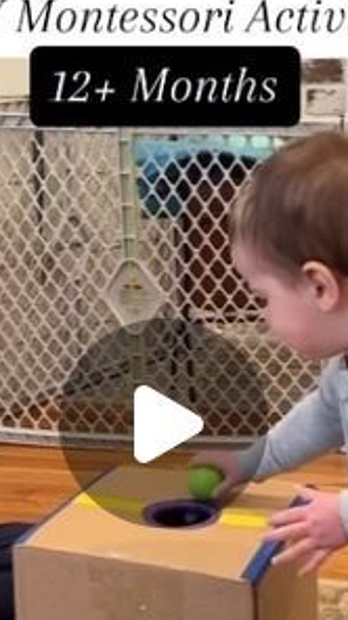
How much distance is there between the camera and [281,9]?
6.02ft

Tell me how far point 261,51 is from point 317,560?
119 cm

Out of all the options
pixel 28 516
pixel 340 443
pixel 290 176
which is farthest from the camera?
pixel 28 516

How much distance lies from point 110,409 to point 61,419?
0.09 m

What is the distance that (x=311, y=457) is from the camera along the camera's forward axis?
987mm

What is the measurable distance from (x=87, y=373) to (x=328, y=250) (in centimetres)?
118

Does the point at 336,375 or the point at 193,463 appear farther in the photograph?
the point at 193,463

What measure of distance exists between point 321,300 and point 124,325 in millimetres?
1101

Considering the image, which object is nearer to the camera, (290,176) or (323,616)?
(290,176)

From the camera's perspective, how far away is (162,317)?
6.23ft

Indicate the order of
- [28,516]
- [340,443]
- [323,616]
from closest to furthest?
[340,443] → [323,616] → [28,516]

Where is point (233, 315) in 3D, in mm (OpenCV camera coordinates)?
(100, 10, 2013)

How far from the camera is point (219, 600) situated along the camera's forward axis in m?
0.90

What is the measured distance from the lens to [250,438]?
1798mm

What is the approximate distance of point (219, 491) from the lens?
1031 millimetres

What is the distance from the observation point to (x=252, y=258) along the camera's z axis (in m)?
0.85

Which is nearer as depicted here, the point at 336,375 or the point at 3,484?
the point at 336,375

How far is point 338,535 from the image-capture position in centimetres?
81

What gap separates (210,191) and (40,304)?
0.33m

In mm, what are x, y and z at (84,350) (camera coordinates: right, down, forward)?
(-148, 68, 1994)

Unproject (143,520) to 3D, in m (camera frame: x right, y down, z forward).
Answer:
(-0.03, 0.18, 1.01)

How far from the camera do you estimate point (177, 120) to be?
6.02 feet

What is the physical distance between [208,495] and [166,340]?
2.93 feet
